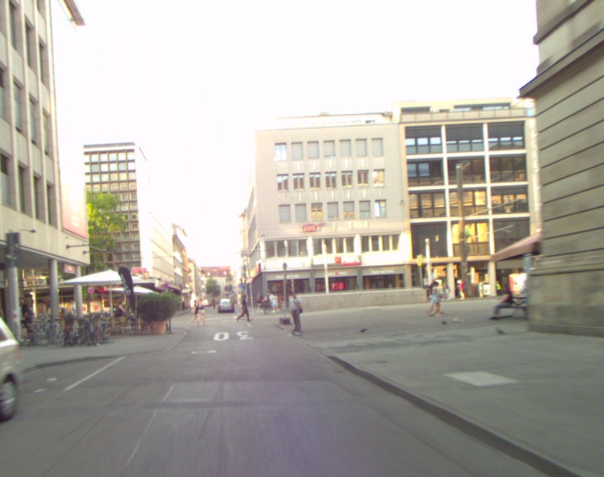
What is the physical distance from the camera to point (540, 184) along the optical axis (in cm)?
1467

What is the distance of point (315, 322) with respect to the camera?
26.7 metres

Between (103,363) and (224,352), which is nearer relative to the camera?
(103,363)

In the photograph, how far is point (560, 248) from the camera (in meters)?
13.8

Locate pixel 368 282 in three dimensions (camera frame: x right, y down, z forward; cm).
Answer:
(709, 518, 5987)

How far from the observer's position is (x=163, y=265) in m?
63.9

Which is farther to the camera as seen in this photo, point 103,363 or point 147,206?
point 147,206

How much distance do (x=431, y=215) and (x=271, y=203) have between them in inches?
653

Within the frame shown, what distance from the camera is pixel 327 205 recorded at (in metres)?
54.8

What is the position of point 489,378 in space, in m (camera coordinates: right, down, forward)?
(3.08, 2.40, 8.96)

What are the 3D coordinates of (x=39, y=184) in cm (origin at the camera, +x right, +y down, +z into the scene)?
(-1207, -245, 2241)

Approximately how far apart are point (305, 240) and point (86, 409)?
169ft

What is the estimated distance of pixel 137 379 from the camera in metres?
10.3

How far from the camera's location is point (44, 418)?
705 centimetres

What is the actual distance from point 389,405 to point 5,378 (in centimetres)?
570

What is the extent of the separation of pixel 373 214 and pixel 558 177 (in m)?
41.4

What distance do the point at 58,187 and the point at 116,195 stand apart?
33.2m

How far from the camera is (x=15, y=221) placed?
18615mm

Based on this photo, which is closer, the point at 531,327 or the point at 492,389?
the point at 492,389

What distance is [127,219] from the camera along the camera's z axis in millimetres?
51492

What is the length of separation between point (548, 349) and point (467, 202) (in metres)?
52.4

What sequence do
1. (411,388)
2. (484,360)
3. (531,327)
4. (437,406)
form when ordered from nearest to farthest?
(437,406), (411,388), (484,360), (531,327)

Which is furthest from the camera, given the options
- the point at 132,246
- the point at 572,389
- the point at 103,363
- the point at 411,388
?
the point at 132,246
